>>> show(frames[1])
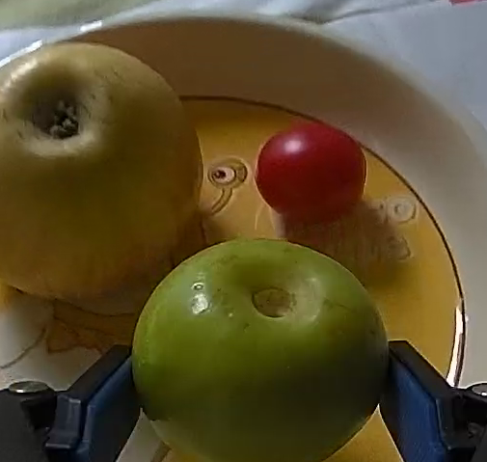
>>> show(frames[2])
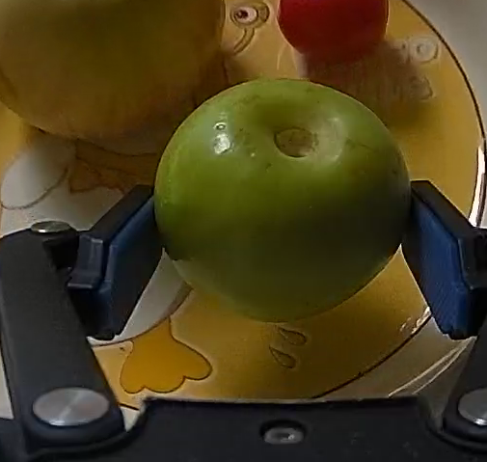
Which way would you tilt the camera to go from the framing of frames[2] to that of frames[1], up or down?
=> up
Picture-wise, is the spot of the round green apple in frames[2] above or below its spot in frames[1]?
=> above
